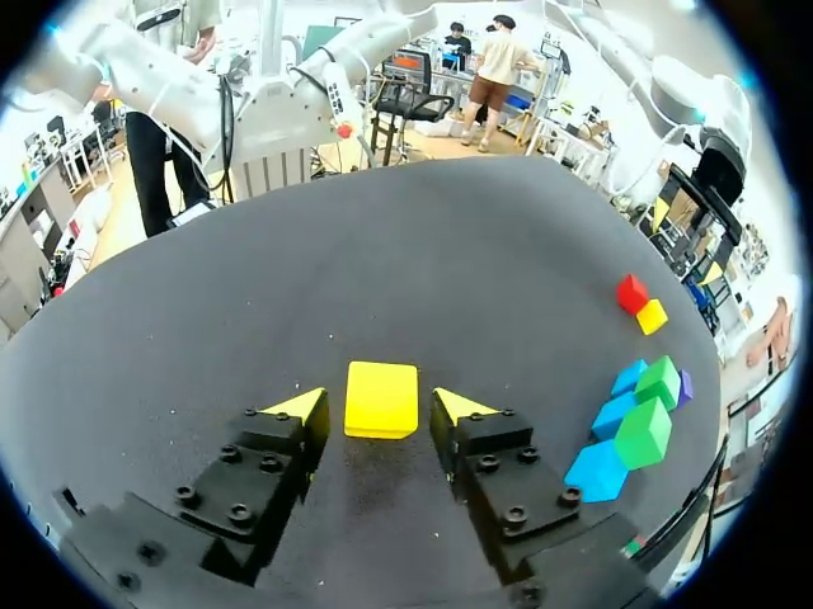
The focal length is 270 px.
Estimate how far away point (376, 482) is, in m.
0.106
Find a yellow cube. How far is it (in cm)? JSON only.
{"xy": [382, 390], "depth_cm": 10.6}
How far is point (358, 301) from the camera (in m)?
0.170
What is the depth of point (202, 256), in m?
0.173
